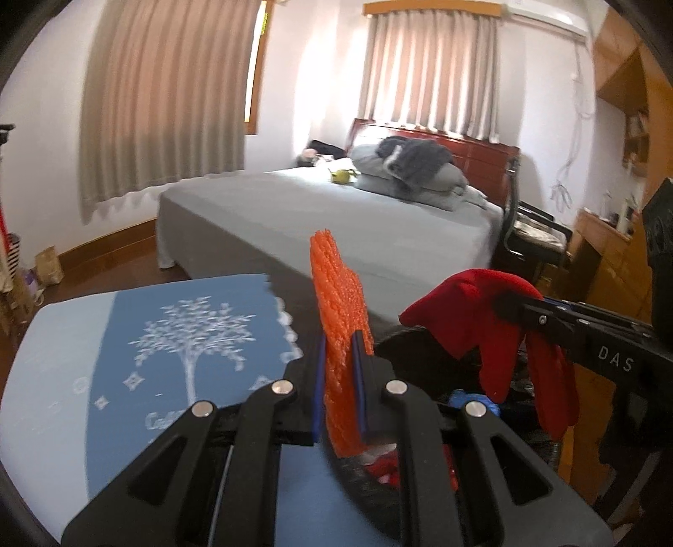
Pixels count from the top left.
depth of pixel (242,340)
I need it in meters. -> 0.346
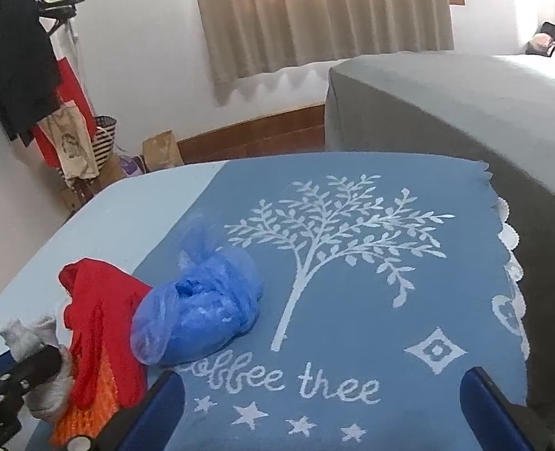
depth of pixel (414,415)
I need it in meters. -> 0.139
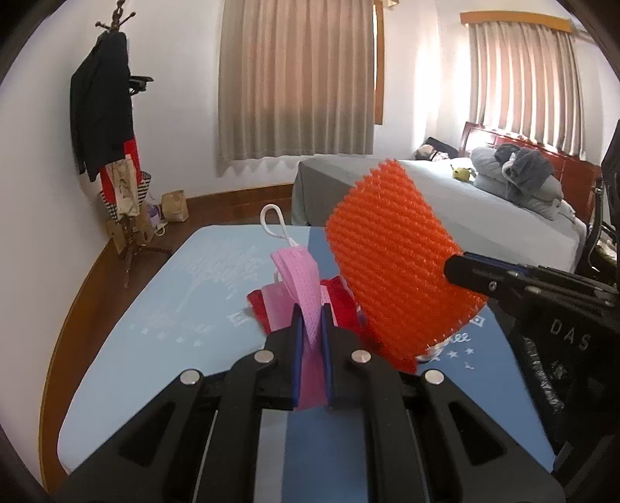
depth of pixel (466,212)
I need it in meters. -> 0.827
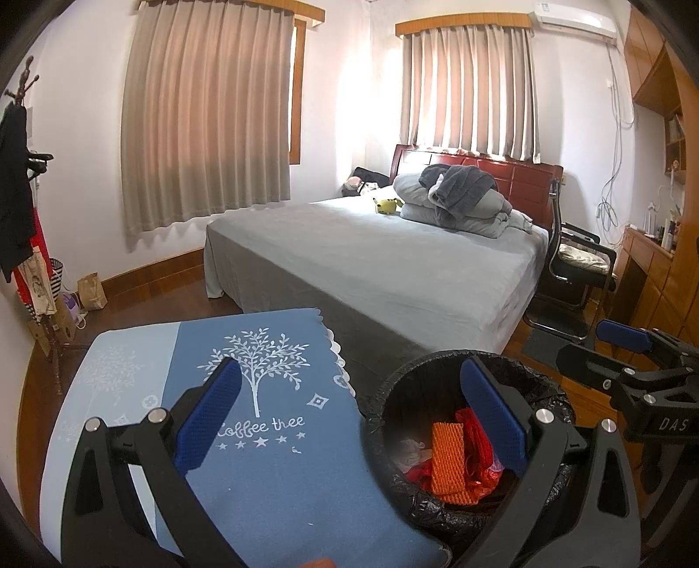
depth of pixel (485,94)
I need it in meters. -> 1.774
